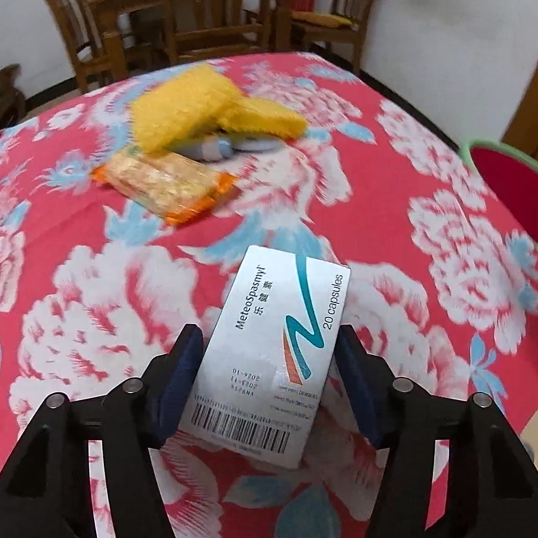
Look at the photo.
Would you mind estimating how wide the pill box is (mm)? Roughly is fine. Format: JSON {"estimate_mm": 49}
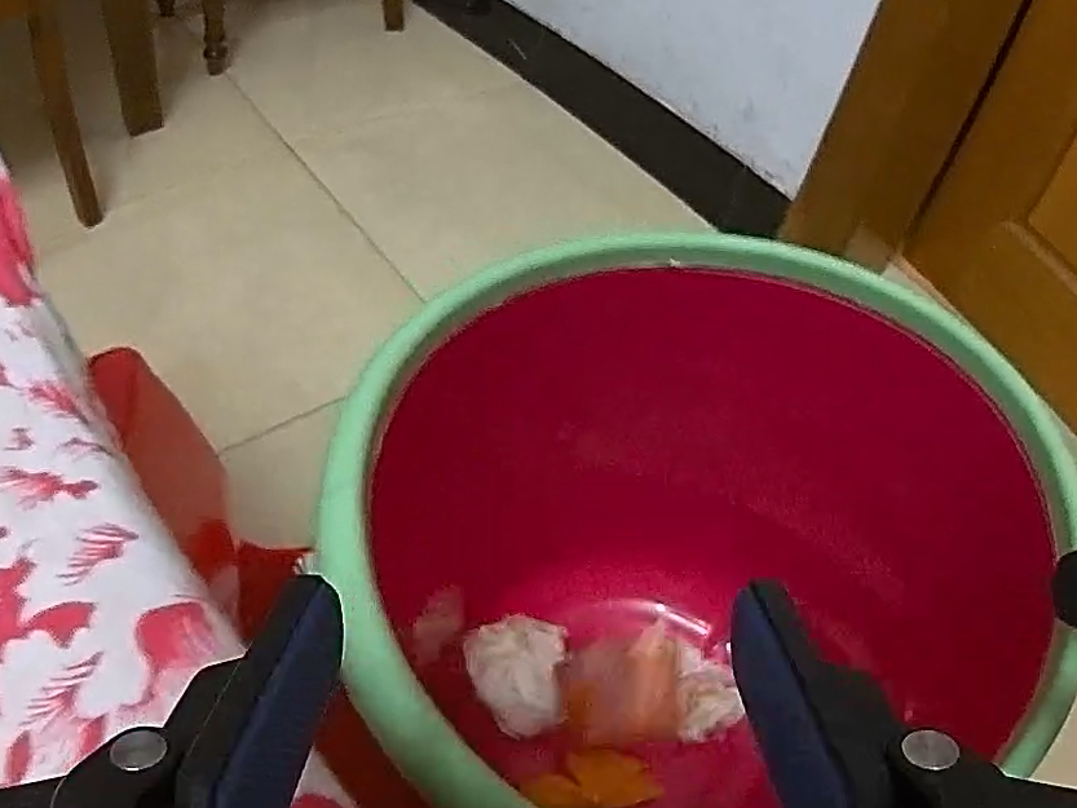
Would you mind estimating how wide the white crumpled paper is (mm)? Roughly is fine. Format: JSON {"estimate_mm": 48}
